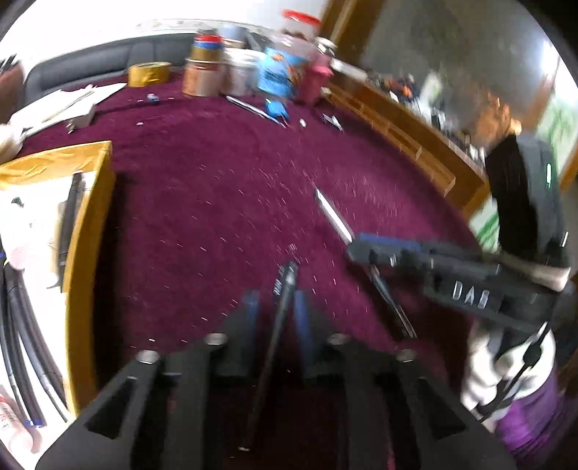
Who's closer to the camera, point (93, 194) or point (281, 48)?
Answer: point (93, 194)
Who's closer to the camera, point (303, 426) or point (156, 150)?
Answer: point (303, 426)
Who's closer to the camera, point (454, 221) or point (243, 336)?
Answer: point (243, 336)
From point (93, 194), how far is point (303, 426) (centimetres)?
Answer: 21.7
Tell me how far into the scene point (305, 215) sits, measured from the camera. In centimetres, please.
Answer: 23.3
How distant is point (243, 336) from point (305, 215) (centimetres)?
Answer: 16.5
